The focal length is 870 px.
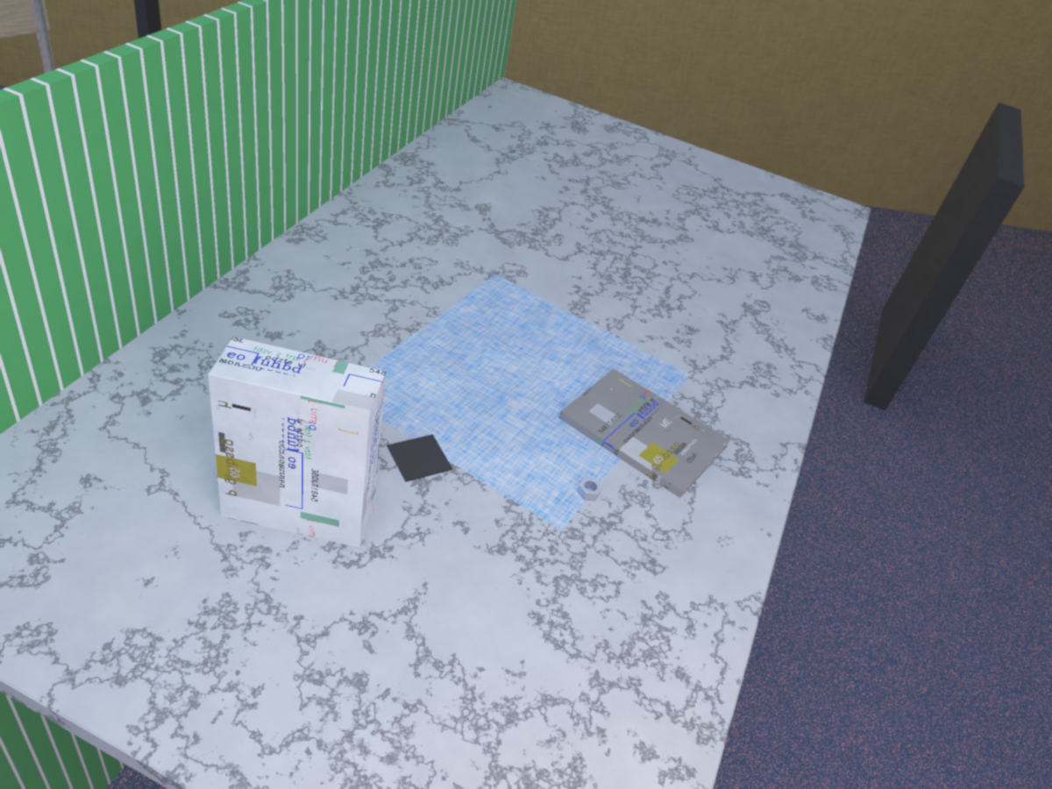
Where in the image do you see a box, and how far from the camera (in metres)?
[296,440], 0.868 metres

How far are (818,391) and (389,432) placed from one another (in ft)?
2.165

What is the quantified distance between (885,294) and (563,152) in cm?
208.1

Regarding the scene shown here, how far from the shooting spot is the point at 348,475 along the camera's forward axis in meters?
0.892

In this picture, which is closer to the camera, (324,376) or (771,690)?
(324,376)

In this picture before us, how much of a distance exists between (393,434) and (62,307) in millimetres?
410

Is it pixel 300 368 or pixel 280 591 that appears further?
pixel 280 591

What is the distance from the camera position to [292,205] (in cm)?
138.0

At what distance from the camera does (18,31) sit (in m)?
2.239

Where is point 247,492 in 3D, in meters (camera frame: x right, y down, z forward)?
(-0.298, 0.105, 0.932)

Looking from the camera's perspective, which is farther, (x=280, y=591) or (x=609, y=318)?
(x=609, y=318)

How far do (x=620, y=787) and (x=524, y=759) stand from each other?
9.4 cm

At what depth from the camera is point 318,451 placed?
875mm

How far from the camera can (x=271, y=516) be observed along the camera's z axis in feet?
3.129

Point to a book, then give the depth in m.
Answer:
(645, 431), 1.173 m

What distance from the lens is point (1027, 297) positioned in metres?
3.556

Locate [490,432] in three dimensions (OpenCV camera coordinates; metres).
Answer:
(-0.046, 0.050, 1.138)

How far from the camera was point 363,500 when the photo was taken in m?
0.916

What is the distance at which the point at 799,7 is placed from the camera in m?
3.317
